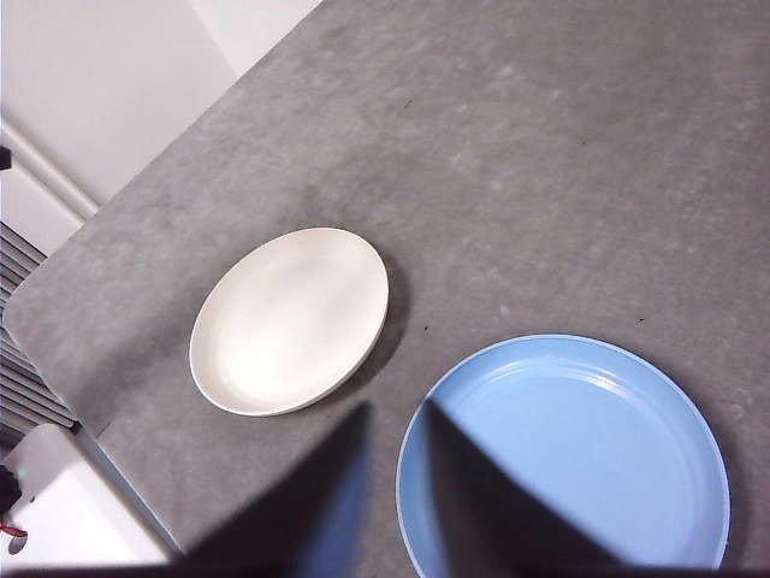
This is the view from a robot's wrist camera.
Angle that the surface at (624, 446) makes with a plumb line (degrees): 86°
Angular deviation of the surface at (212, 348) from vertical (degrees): 57°
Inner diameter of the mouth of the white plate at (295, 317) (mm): 183 millimeters
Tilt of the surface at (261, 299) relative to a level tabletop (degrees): 14°
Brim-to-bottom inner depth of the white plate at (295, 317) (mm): 21 millimeters
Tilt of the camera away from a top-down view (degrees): 41°
